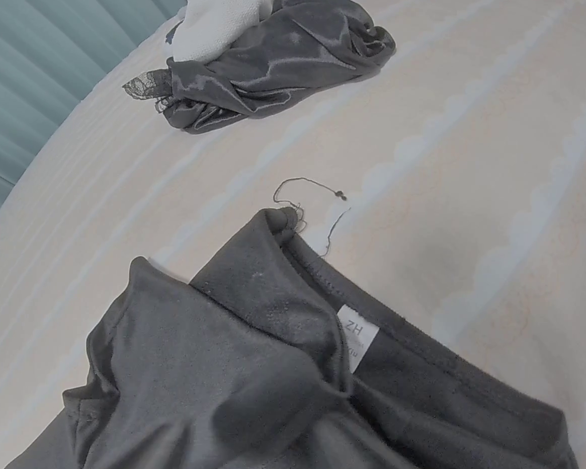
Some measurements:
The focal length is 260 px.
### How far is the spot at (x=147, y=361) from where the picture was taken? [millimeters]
~131 millimeters

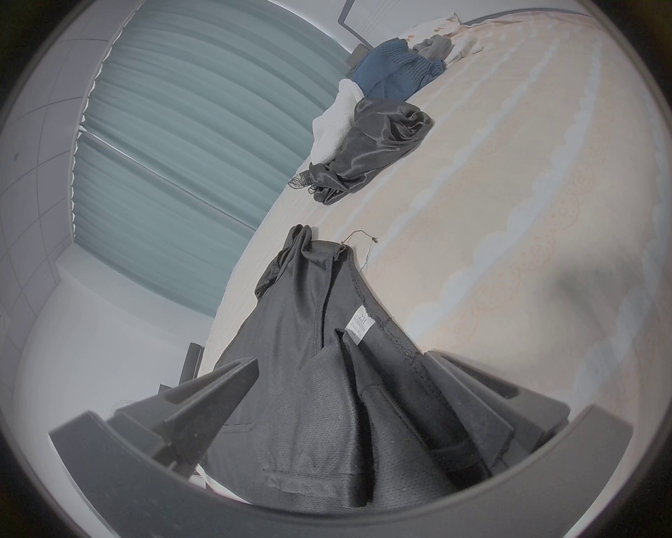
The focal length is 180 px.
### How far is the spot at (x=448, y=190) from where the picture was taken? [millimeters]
~121 millimeters

